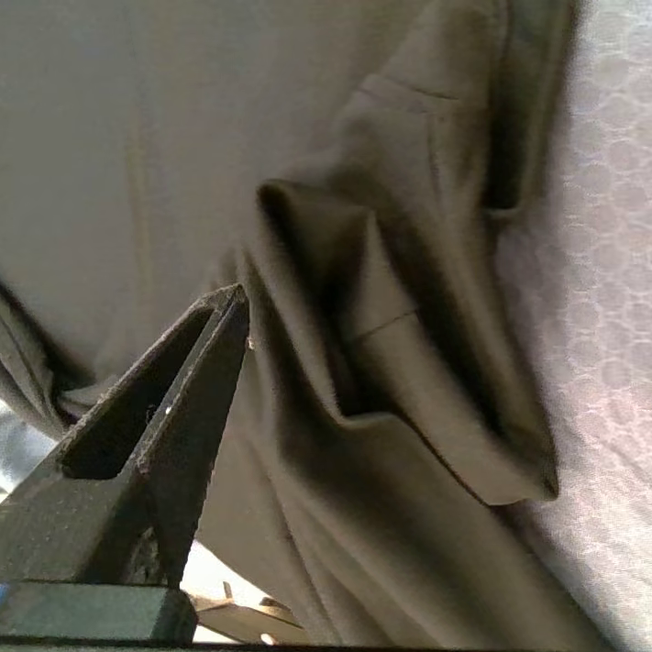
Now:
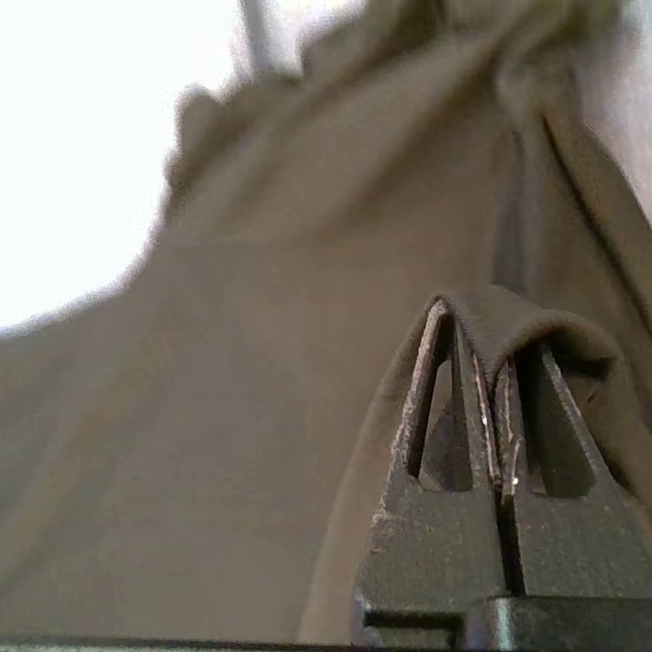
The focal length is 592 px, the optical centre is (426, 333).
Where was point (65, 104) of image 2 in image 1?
out of view
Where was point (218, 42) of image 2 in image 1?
out of view
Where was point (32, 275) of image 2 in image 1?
out of view
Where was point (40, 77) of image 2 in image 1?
out of view
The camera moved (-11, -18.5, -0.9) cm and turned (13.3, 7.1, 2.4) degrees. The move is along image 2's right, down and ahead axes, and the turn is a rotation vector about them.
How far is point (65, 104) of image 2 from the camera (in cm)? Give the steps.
Match in image 1: out of view, so can't triangulate
Depth by eye ≈ 35.2 cm
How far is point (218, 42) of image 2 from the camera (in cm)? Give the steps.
Match in image 1: out of view, so can't triangulate
Depth by eye ≈ 28.3 cm
